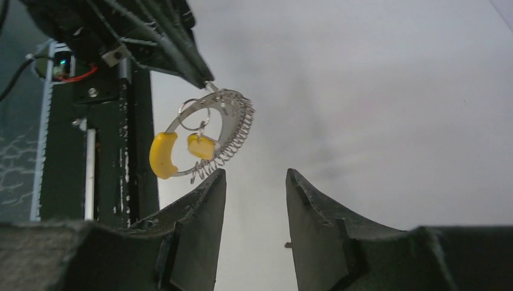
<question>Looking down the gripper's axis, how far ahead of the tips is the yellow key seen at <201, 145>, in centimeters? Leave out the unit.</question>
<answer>5.0</answer>
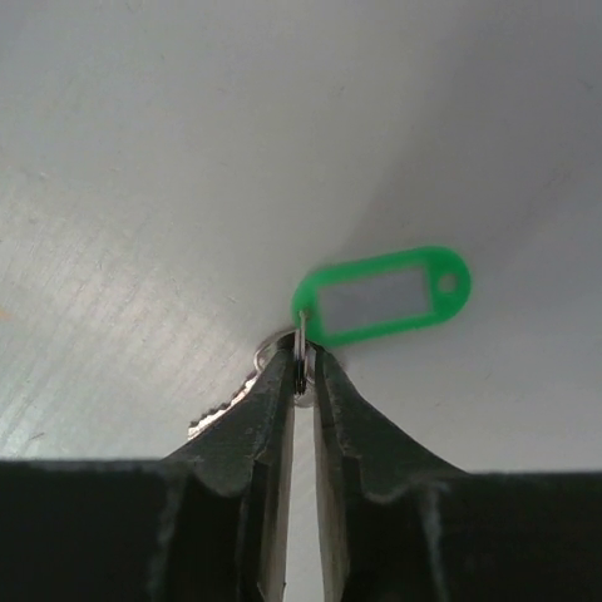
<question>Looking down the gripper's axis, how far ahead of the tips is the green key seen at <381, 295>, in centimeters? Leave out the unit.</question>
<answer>1.3</answer>
